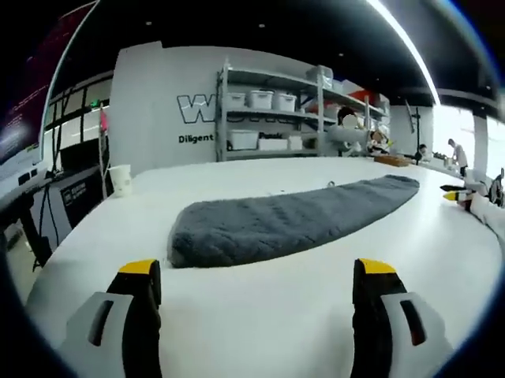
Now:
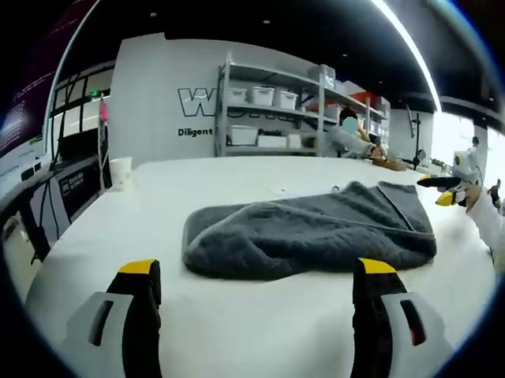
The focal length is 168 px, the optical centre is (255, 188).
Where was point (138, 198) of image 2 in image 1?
[138, 203]
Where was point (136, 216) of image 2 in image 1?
[136, 220]
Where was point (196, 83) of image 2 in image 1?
[194, 90]
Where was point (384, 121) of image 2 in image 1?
[384, 118]
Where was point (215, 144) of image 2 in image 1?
[216, 150]
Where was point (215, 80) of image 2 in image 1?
[213, 86]
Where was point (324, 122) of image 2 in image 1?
[324, 122]
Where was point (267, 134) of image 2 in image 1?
[268, 137]
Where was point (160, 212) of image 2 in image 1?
[159, 214]
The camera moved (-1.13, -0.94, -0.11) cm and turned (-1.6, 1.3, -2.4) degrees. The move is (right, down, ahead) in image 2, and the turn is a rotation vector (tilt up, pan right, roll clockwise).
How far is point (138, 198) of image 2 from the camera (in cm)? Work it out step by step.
Match in image 1: (138, 203)
Lens distortion: too large to triangulate
Depth by eye ≈ 31.2 cm
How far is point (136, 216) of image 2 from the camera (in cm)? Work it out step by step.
Match in image 1: (136, 220)
Lens distortion: too large to triangulate
Depth by eye ≈ 24.1 cm
